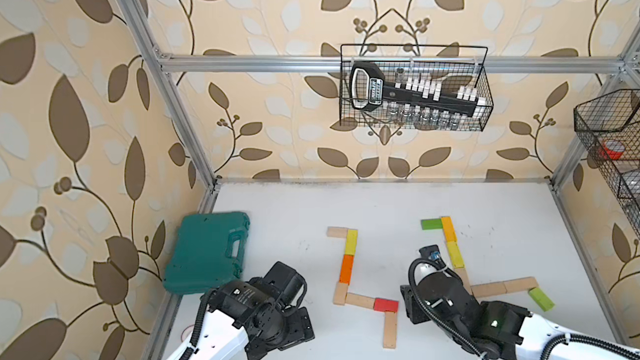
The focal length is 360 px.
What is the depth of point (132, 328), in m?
0.87
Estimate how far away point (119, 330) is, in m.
0.82
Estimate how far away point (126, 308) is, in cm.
84.9
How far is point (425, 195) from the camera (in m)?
1.20
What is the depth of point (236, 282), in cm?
54.8
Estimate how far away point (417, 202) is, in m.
1.20
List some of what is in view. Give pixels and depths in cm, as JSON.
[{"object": "wooden block pair", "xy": [355, 299], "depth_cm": 94.5}, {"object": "orange-yellow block", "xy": [447, 224], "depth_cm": 110.1}]
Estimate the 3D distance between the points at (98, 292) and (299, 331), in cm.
44.0
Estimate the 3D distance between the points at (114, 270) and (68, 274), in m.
0.13
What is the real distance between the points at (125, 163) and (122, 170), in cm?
1.7
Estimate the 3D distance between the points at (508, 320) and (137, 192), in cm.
87.9
